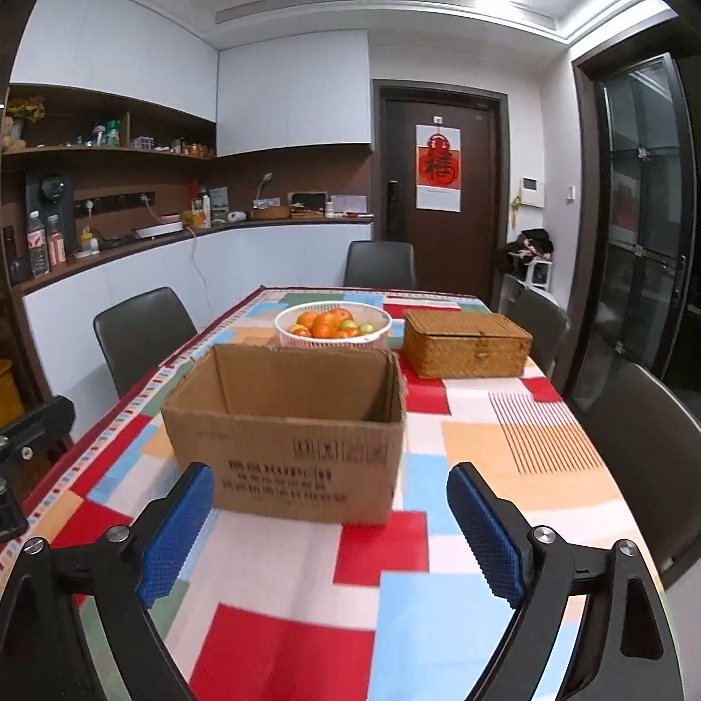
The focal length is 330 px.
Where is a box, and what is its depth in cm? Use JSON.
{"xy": [297, 432], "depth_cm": 27.7}
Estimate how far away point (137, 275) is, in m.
1.183
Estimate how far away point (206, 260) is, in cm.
171.8
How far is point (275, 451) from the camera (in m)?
0.292
